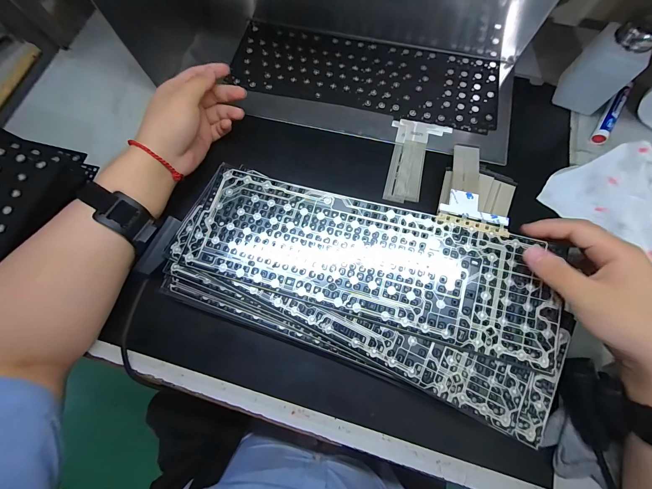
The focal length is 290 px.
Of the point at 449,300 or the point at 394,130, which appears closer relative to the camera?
the point at 449,300

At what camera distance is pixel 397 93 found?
0.398 metres

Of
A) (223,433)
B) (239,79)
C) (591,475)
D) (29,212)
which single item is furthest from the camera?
(223,433)

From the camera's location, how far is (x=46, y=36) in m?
0.427

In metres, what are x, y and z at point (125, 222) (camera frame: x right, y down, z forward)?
(-0.199, -0.022, 0.285)

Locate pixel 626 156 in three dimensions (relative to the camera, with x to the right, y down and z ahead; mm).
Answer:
(345, -101, 332)

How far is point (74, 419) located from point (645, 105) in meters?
1.004

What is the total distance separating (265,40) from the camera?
0.438 m

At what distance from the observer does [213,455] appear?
0.486 m

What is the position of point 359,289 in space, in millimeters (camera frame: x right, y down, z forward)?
(34, 45, 288)

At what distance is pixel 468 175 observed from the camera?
1.045 feet

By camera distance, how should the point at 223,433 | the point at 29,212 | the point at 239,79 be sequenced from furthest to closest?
the point at 223,433, the point at 239,79, the point at 29,212

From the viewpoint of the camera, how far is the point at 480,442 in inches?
11.16

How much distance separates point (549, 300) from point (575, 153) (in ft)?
0.756

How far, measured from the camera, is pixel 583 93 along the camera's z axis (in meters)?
0.364

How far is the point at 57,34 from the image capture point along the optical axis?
0.431 meters

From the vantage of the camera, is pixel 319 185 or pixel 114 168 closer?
pixel 114 168

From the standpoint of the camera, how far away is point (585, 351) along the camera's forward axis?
301 mm

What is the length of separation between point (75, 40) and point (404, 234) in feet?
1.911

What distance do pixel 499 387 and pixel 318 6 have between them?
55.8 cm

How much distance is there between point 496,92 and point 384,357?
385 millimetres

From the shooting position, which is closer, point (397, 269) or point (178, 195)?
point (397, 269)

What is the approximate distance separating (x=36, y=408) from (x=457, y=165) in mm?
449
